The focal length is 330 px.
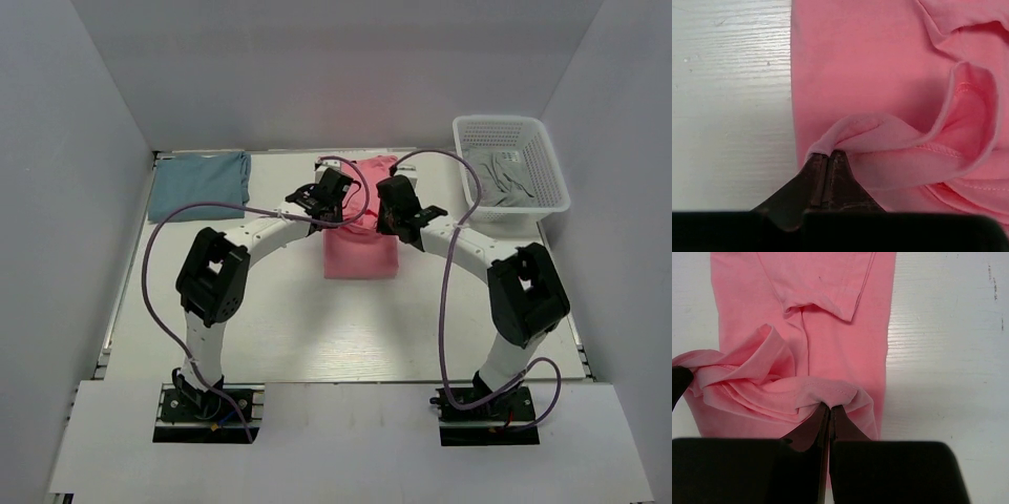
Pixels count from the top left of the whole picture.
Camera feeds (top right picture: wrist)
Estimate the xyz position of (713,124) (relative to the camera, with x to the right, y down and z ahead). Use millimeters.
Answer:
(-85, -1, 217)

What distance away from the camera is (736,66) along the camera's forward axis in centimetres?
21.4

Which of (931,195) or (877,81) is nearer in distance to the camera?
(931,195)

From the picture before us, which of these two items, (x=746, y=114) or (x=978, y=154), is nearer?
(x=978, y=154)

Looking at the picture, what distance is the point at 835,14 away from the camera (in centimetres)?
21.3

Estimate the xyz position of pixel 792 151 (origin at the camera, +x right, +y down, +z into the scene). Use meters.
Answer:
(-0.033, 0.017, 0.223)

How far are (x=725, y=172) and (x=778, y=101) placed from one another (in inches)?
2.36

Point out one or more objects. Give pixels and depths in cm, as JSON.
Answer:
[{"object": "hem", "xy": [998, 183], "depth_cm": 16.8}]

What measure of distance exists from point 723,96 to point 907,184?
5.25 inches

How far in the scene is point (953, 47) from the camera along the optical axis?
0.217m

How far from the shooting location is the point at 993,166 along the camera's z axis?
171mm

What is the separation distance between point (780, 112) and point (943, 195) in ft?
0.377

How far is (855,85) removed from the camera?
0.722 ft

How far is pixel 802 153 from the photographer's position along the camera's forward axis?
222 mm

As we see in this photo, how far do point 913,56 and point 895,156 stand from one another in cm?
9.0

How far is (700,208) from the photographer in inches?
8.82

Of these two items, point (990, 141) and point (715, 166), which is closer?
point (990, 141)

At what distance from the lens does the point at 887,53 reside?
8.62 inches
